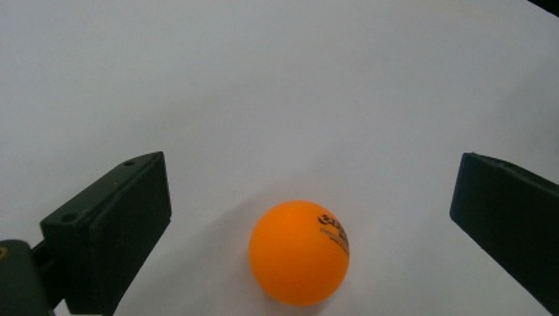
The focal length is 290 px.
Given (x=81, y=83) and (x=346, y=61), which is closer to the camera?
(x=81, y=83)

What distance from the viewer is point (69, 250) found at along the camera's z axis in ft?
0.184

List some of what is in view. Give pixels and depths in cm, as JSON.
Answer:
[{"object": "orange ball", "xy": [299, 254], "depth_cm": 10.2}]

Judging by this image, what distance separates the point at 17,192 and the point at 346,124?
17.7 centimetres

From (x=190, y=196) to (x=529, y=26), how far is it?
0.379 meters

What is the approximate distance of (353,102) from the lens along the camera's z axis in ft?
0.652

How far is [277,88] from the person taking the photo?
19.3 cm

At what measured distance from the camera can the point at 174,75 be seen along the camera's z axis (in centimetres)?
18.4

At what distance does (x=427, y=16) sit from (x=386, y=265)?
0.252 m

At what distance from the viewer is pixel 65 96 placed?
0.531 ft

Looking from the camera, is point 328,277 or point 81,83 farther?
point 81,83

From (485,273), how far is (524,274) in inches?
3.66

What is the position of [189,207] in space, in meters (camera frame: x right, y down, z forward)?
(-0.044, 0.024, 0.140)

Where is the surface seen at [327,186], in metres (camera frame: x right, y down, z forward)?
(0.027, 0.016, 0.159)

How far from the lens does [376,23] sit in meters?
0.256

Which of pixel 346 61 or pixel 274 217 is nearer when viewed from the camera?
pixel 274 217

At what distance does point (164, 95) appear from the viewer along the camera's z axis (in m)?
0.174

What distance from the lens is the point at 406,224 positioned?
0.155 meters
